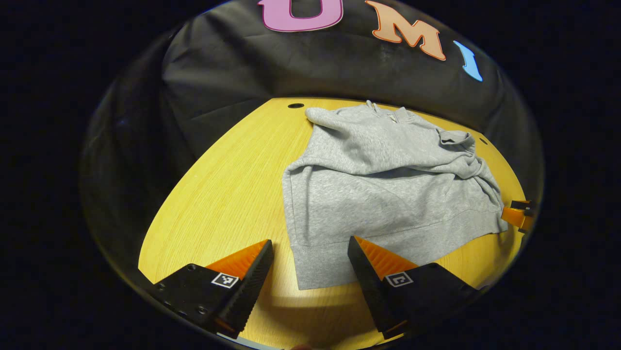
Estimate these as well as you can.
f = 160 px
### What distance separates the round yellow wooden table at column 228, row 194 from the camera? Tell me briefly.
I'd say 20.3 centimetres.

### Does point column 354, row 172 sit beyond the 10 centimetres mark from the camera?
yes

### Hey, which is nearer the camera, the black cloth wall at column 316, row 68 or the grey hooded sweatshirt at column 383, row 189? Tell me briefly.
The nearer one is the grey hooded sweatshirt.

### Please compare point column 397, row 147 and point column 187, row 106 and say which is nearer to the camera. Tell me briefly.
The nearer one is point column 397, row 147.

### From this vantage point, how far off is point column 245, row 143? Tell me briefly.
Its depth is about 30.6 centimetres.

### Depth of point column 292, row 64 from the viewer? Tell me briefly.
About 42.5 centimetres from the camera.

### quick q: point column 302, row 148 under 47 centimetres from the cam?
yes

